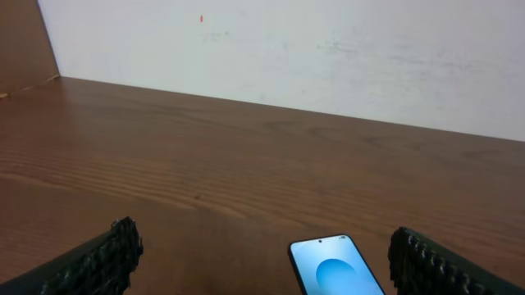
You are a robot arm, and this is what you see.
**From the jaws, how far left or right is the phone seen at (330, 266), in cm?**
Right 6.7 centimeters

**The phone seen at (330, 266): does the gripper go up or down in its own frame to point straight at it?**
Down

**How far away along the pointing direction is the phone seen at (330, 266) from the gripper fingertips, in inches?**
4.5 inches

